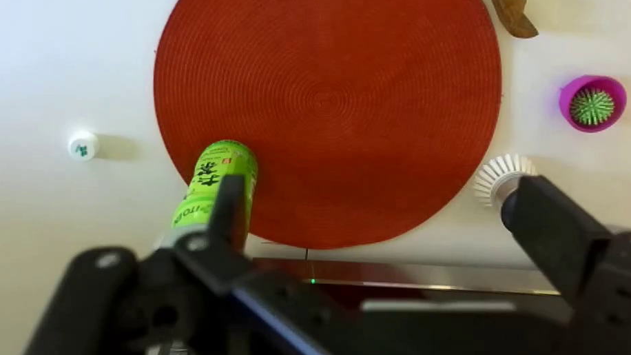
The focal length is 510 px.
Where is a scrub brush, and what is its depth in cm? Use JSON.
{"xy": [503, 170], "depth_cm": 56.8}
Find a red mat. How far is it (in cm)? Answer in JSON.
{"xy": [327, 25], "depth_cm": 52.4}
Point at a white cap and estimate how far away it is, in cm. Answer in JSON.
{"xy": [83, 146], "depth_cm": 56.3}
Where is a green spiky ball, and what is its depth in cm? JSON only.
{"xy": [593, 106], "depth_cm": 52.6}
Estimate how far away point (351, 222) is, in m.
0.599
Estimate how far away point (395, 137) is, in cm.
56.5
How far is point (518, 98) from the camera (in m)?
0.551
